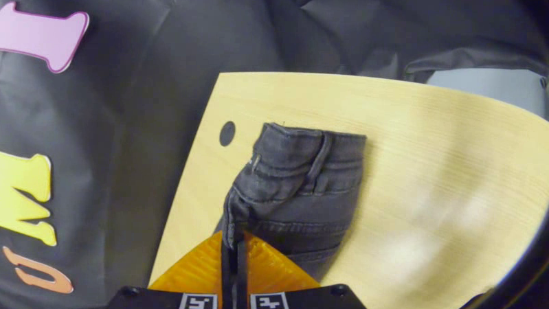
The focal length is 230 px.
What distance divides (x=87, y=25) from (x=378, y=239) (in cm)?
65.8

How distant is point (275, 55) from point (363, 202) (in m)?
0.527

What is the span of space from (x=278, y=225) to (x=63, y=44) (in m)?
0.547

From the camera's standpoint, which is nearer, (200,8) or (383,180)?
(383,180)

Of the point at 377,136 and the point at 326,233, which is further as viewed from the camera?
the point at 377,136

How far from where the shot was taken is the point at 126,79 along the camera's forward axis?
0.381 m

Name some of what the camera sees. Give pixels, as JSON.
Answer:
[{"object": "dark jeans", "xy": [302, 185]}]

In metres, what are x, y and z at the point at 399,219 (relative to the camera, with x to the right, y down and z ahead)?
(0.126, 0.072, 0.182)

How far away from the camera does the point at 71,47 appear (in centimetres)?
25.5

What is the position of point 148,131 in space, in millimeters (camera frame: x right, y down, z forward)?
(-300, -61, 457)

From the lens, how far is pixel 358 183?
0.200 meters

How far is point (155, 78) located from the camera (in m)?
0.430

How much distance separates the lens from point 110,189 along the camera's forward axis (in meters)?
0.425

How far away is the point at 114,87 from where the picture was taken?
0.366 m

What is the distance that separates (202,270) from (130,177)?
492 mm

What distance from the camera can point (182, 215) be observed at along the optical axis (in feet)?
1.656

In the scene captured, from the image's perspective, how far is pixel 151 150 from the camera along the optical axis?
18.85 inches

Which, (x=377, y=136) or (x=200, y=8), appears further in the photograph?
(x=200, y=8)
